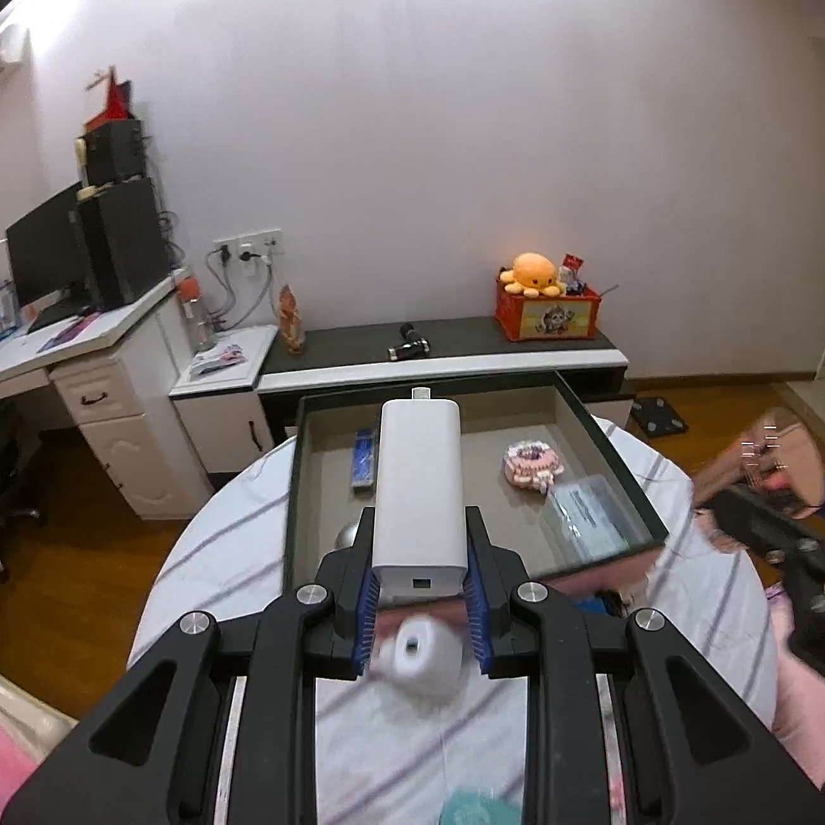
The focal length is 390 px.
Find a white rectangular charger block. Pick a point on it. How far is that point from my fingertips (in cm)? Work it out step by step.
Where the fingertips would meet: at (416, 520), depth ≈ 13.1 cm
White rectangular charger block: at (420, 542), depth ≈ 8.9 cm
Ahead = object depth - fingertip depth = 8.9 - 13.1 = -4.2 cm
Right of the fingertips ≈ 0.1 cm
Down from the fingertips ≈ -0.5 cm
Total distance = √(ahead² + right² + down²) = √((-4.2)² + 0.1² + (-0.5)²) = 4.2 cm
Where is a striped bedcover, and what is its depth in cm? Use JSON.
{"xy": [395, 743], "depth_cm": 18.6}
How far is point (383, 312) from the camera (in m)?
1.361
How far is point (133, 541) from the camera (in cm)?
108.9
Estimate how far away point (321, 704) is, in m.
0.208
